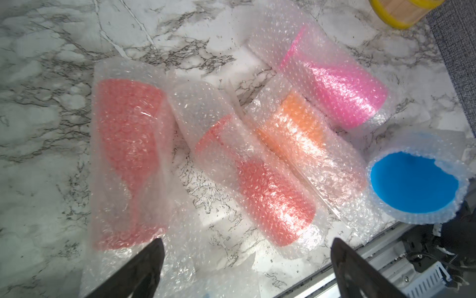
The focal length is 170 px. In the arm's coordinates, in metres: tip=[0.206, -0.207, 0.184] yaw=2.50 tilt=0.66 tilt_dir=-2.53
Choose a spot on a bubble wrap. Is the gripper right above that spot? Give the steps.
Bubble wrap: pixel (235, 159)
Spot straight below the gripper: (216, 203)
Error right in the image ≈ 0.016 m
Error up in the image ≈ 0.058 m
Image right, in the arm's axes = (cos(yaw), sin(yaw)) = (cos(2.50), sin(2.50)) = (-0.801, 0.598)
Image up, in the arm's axes = (-sin(yaw), cos(yaw)) = (-0.598, -0.801)
Move = error right · image right + error up · image up = 0.016 · (-0.801, 0.598) + 0.058 · (-0.598, -0.801) = (-0.048, -0.037) m
Target = tip + move = (0.206, -0.207) + (-0.048, -0.037) = (0.158, -0.244) m
Distance to move = √((-0.048)² + (-0.037)²) = 0.061 m
Lined up (within 0.02 m)? 0.061 ≥ 0.02, so no
